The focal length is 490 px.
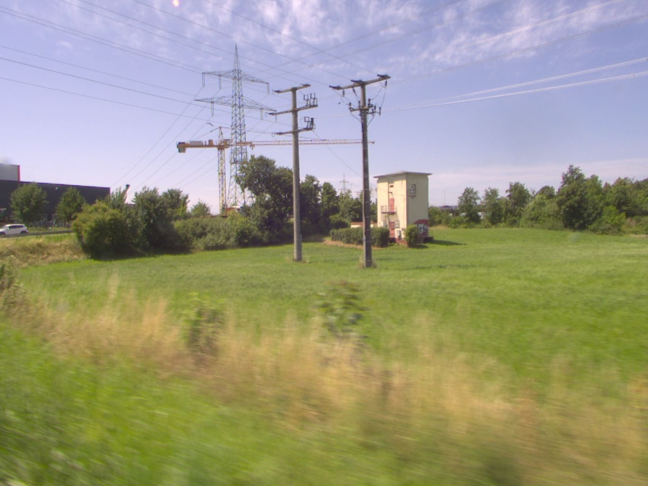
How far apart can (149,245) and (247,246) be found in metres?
16.2

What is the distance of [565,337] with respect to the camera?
12.8 metres

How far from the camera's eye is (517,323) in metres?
14.7

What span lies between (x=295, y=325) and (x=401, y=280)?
480 inches

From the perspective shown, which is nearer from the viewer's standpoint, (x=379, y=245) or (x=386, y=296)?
(x=386, y=296)

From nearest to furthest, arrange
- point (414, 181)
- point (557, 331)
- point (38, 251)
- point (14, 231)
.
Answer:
1. point (557, 331)
2. point (38, 251)
3. point (14, 231)
4. point (414, 181)

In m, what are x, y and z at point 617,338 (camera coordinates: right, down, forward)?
(7.59, 2.36, 12.98)

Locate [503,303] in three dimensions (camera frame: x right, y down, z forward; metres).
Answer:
(6.65, 2.15, 18.42)

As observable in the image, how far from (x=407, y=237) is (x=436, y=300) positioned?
170ft

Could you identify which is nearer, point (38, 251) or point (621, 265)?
point (621, 265)

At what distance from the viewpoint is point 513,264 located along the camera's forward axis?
37160mm

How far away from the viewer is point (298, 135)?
48667 millimetres

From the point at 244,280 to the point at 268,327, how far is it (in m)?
14.1

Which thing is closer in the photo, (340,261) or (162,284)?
(162,284)

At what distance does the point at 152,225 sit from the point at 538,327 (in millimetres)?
58317

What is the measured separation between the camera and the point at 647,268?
32029mm

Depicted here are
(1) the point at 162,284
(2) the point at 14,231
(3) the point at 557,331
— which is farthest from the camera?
(2) the point at 14,231

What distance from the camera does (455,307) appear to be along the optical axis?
17.5 metres

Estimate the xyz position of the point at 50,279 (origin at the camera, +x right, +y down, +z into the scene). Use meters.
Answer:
(-17.35, 2.22, 30.33)

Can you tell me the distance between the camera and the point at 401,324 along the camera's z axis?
15535mm

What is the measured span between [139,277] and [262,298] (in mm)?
12846

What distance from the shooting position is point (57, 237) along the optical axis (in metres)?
55.6

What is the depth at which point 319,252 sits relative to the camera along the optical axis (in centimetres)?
6408
